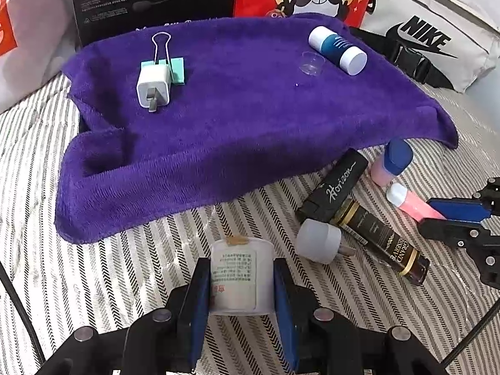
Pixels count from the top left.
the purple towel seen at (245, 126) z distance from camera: 0.20 m
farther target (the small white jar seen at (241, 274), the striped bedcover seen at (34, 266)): the striped bedcover
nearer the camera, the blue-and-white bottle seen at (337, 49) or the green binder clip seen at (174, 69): the green binder clip
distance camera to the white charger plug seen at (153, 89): 0.19 m
